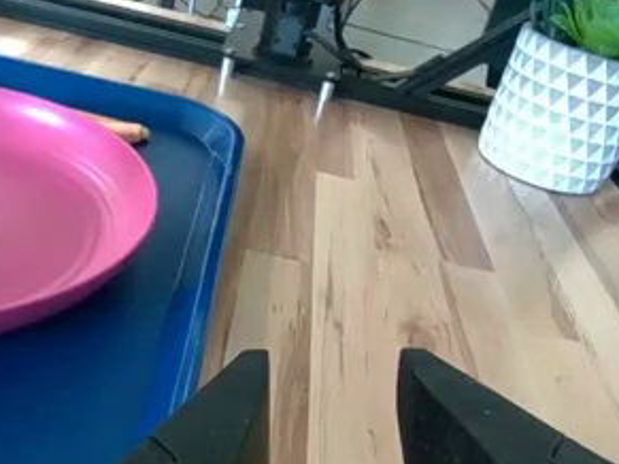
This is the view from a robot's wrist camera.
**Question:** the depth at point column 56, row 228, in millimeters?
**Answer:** 391 millimeters

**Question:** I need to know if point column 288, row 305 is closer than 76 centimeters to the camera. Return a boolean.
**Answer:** true

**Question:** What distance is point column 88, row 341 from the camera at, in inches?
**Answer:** 13.1 inches

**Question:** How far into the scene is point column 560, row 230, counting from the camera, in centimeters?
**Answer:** 59.5 centimeters

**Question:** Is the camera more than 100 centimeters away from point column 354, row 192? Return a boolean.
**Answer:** false

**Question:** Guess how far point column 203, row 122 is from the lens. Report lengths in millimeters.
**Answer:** 561 millimeters

